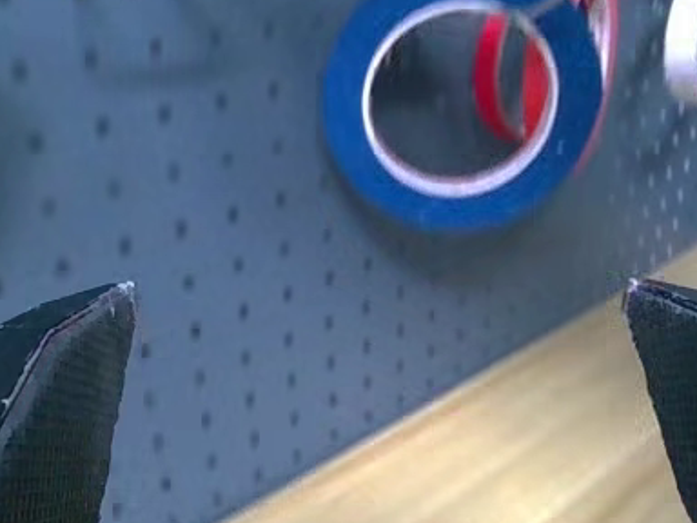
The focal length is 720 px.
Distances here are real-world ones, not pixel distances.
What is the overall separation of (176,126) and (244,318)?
107 mm

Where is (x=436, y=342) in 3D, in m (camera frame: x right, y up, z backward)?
(0.054, -0.051, -0.452)

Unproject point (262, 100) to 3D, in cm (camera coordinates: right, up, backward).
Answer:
(-3.7, 6.9, -30.2)

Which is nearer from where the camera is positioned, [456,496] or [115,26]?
[115,26]

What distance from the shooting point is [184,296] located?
1.043 feet

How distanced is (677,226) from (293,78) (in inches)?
15.97

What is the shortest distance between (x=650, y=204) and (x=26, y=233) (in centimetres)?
45.4

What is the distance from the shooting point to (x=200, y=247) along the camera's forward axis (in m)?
0.31

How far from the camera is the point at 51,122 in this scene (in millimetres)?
250

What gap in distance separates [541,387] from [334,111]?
9.44 inches

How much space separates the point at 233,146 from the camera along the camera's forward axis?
0.988 feet

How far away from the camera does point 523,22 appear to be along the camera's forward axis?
0.30m

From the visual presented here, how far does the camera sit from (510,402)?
17.39 inches

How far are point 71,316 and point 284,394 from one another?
0.31 m

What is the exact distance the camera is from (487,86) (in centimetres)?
33.9

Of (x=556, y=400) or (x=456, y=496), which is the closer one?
(x=456, y=496)

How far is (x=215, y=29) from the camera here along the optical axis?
0.908 ft

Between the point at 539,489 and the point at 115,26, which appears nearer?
the point at 115,26

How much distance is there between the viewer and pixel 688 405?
0.09m

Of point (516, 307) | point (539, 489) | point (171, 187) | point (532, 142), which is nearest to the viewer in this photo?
point (171, 187)

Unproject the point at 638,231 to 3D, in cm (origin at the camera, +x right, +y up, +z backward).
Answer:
(22.0, 2.3, -55.3)

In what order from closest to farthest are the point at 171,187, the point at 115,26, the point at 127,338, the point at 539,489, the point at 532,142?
1. the point at 127,338
2. the point at 115,26
3. the point at 171,187
4. the point at 532,142
5. the point at 539,489

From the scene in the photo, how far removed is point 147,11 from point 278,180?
0.10 m
